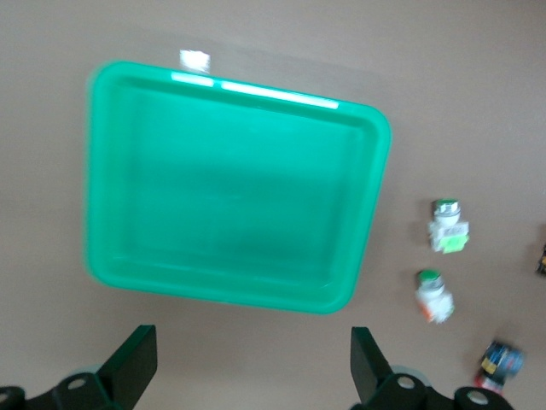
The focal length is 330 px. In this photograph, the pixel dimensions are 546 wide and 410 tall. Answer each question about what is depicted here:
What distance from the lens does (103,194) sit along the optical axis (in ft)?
1.244

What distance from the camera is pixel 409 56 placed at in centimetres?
37.7

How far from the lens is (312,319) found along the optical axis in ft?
1.510

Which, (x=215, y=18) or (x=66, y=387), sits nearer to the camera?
(x=66, y=387)

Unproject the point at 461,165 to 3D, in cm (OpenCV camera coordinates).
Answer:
(23.3, -5.5, 41.3)

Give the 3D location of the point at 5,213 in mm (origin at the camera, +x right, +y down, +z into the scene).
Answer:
(-332, 6, 402)

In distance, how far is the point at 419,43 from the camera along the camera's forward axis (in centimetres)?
37.3

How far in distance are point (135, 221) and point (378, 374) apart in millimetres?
367

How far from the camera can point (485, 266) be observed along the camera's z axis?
45.2 centimetres

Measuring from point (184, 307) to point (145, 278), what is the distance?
71 millimetres

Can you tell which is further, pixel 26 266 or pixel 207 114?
pixel 26 266

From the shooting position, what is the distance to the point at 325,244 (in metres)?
0.431

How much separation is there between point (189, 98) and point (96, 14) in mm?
127

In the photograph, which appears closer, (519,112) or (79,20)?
(79,20)

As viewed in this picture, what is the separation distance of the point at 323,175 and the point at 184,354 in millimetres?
316

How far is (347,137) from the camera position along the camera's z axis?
1.303 ft

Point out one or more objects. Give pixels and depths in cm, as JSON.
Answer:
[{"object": "green tray", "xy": [234, 188], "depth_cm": 40.6}]

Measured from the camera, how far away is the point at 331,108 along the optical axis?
1.191 ft
